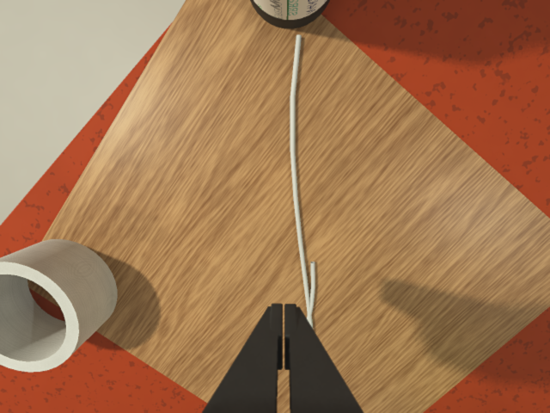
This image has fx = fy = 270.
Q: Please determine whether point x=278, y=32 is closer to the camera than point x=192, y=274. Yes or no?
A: yes
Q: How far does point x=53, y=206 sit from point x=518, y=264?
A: Going straight from point x=518, y=264 to point x=53, y=206 covers 407 millimetres.
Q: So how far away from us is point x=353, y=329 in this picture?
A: Point x=353, y=329 is at a depth of 250 millimetres.
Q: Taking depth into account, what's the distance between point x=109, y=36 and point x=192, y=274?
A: In the real scene, point x=109, y=36 and point x=192, y=274 are separated by 1031 millimetres, point to point.
